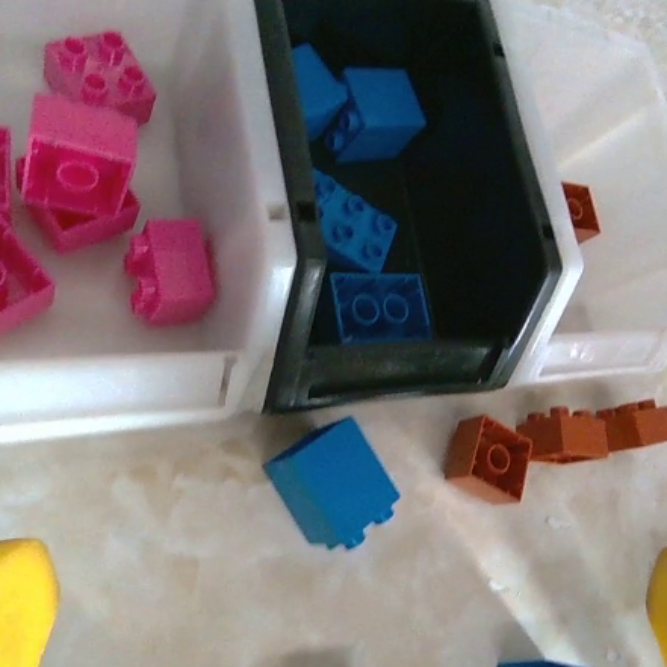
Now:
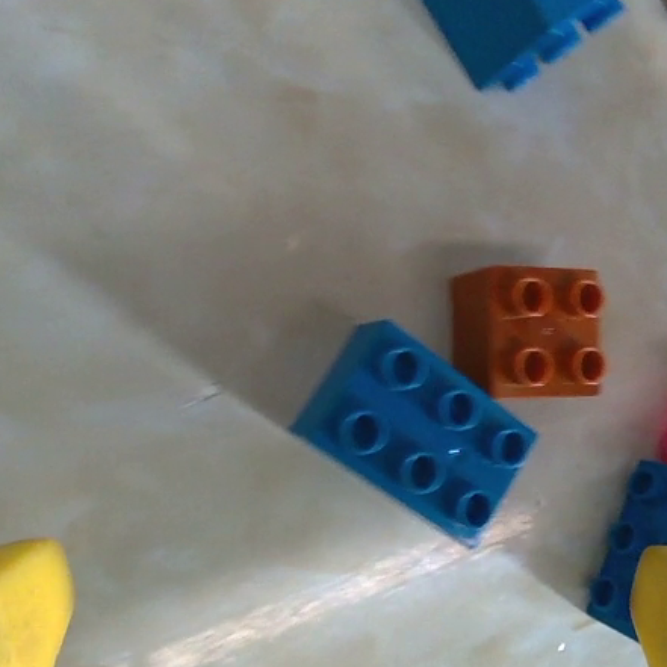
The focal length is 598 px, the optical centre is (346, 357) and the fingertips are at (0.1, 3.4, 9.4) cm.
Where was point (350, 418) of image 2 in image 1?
out of view
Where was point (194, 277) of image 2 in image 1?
out of view
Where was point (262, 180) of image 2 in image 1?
[155, 627]
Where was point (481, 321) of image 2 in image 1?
out of view
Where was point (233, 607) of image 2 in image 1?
out of view
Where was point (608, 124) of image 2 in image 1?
[399, 554]
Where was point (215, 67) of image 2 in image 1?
[131, 549]
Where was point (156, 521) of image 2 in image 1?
out of view
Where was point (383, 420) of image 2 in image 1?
out of view
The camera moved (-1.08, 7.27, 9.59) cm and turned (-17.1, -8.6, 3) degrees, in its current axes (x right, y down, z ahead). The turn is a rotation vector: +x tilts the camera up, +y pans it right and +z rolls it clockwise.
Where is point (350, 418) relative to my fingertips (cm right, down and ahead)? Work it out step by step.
Match in image 1: out of view, so can't triangulate
Estimated depth ≈ 12.3 cm
Right of the camera = (x − centre x) × depth ÷ focal length = (350 − 346) × 12.3 ÷ 598 = 0.1 cm
Down from the camera = (y − centre y) × depth ÷ focal length = (418 − 357) × 12.3 ÷ 598 = 1.3 cm
Offset = (right, down, depth) − fingertips = (0.1, 1.3, 12.3) − (0.1, 3.4, 9.4) = (0.0, -2.1, 2.9) cm
Would closing now pinch that exact spot? no
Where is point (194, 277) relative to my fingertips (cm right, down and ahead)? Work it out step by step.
Match in image 1: out of view, so can't triangulate
Estimated depth ≈ 13.5 cm
Right of the camera = (x − centre x) × depth ÷ focal length = (194 − 346) × 13.5 ÷ 598 = -3.4 cm
Down from the camera = (y − centre y) × depth ÷ focal length = (277 − 357) × 13.5 ÷ 598 = -1.8 cm
Offset = (right, down, depth) − fingertips = (-3.4, -1.8, 13.5) − (0.1, 3.4, 9.4) = (-3.5, -5.2, 4.1) cm
Would closing now pinch that exact spot? no
